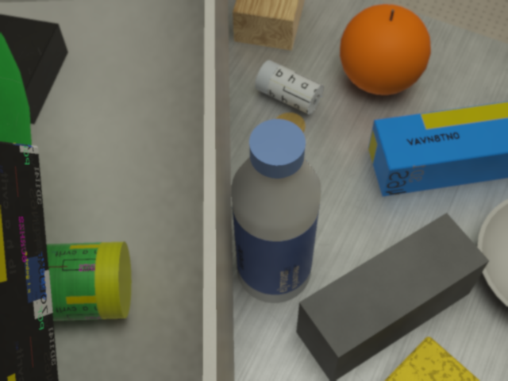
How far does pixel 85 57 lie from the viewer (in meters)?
0.630

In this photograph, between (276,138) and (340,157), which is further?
(340,157)

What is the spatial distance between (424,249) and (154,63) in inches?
11.26

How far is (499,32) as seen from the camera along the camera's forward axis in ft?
4.860

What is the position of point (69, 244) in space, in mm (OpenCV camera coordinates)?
(-123, 36, 491)

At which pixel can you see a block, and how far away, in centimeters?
(389, 296), 46.0 centimeters

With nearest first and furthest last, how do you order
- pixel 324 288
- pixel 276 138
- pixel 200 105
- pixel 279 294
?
pixel 276 138 → pixel 324 288 → pixel 279 294 → pixel 200 105

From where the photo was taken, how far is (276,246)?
44.0cm

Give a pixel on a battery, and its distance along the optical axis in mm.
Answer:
(289, 86), 585 mm

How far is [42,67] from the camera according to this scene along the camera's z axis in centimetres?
58.8

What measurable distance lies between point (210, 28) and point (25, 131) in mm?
126

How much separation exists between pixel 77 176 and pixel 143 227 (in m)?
0.070

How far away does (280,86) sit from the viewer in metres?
0.587

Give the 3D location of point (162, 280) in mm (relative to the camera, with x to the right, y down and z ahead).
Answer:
(-65, 64, 522)

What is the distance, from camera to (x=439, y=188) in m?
0.562

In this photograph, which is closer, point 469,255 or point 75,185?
point 469,255

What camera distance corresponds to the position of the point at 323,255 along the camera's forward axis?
534mm

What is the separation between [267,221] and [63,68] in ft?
0.961

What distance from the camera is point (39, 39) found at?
1.945 feet
